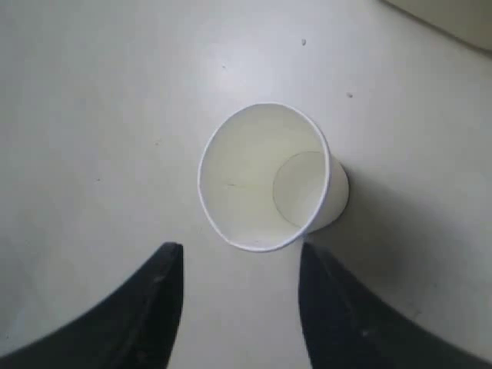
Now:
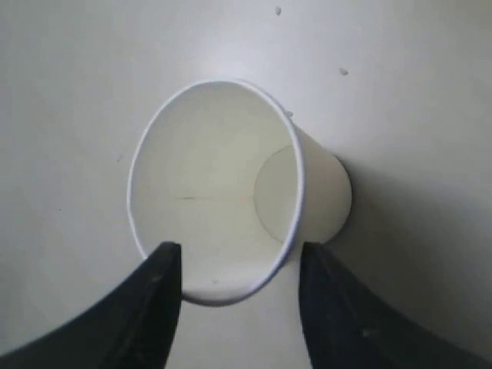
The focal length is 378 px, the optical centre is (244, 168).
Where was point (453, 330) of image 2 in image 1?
[413, 295]
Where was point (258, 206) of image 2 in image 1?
[274, 195]
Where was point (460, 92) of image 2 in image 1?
[435, 125]
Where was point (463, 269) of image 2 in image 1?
[424, 252]
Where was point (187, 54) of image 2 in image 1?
[225, 67]
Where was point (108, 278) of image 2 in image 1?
[140, 243]
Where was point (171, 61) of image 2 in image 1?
[211, 70]
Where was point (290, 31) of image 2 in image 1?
[313, 61]
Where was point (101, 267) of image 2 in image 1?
[135, 234]
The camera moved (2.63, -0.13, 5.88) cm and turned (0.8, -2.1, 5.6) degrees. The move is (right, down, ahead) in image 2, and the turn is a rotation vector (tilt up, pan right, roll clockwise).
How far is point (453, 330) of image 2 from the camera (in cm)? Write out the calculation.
Same point in image 1: (413, 295)
Lens distortion: small
Without the rotation = (413, 295) rotated by (-0.8, 2.1, -5.6) degrees = (443, 285)
Disparity in y = 285 - 330 = -45 px
Pixels from centre = 285 - 168 = 117 px
Depth = (focal length * move down - pixels from centre * move ahead) / disparity = (378 * (-0.13) - 117 * 5.88) / (-45) = (-49.14 - 687.96) / (-45) = -737.1 / (-45) = 16.4 cm
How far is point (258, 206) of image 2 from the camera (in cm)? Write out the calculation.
Same point in image 1: (274, 195)
Lens distortion: small
Without the rotation = (274, 195) rotated by (-0.8, 2.1, -5.6) degrees = (291, 197)
Disparity in x = 291 - 258 = 33 px
Pixels from centre = 291 - 244 = 47 px
Depth = (focal length * move right - pixels from centre * move ahead) / disparity = (378 * 2.63 - 47 * 5.88) / 33 = (994.14 - 276.36) / 33 = 717.78 / 33 = 21.8 cm
